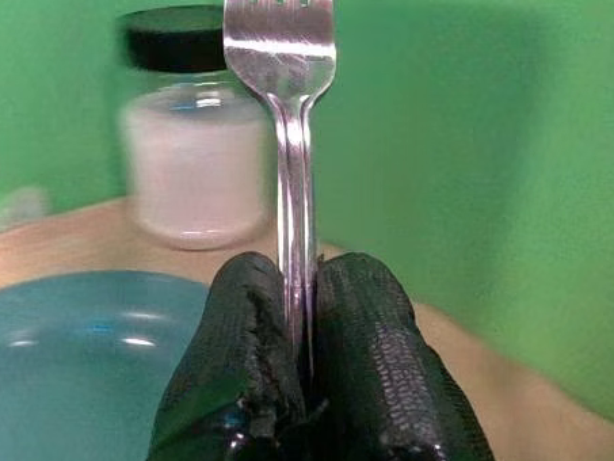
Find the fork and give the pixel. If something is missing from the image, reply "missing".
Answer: (x=281, y=35)
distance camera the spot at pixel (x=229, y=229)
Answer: 39.9 centimetres
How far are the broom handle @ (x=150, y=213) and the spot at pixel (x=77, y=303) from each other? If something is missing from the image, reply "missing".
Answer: missing
